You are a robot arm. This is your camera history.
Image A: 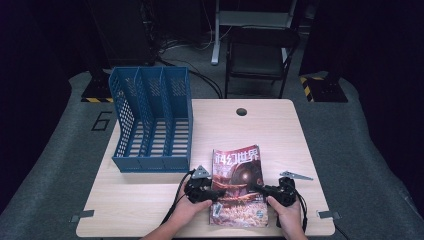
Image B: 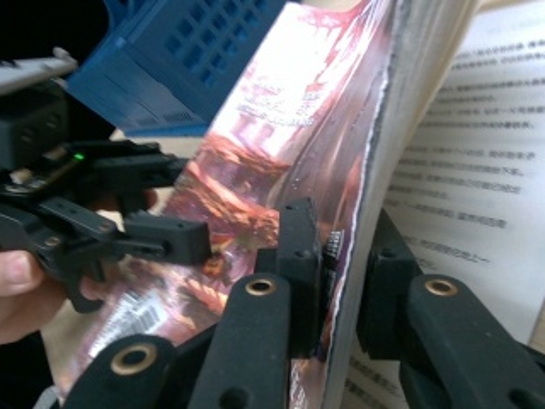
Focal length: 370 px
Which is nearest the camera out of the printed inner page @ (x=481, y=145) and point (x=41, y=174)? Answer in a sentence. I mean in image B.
It looks like the printed inner page @ (x=481, y=145) is nearer.
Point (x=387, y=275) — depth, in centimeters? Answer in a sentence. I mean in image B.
The depth is 7.4 cm.
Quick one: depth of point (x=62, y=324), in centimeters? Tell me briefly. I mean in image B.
About 30.5 cm from the camera.
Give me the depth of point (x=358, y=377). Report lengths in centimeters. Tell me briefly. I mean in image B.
Roughly 10.5 cm.
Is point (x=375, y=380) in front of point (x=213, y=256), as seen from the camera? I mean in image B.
yes
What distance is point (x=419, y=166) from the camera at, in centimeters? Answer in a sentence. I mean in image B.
Point (x=419, y=166) sits about 15.1 cm away.
